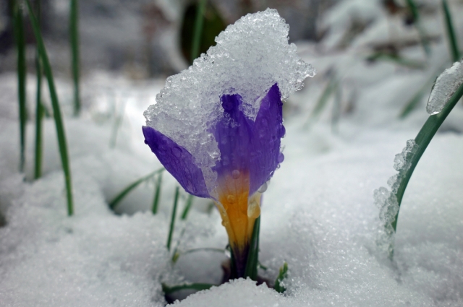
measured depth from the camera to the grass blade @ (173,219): 13.6 centimetres
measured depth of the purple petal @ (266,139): 10.7 centimetres
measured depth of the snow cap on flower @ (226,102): 10.4 centimetres
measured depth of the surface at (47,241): 14.5 centimetres
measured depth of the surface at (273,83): 10.7 centimetres
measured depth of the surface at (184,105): 10.7 centimetres
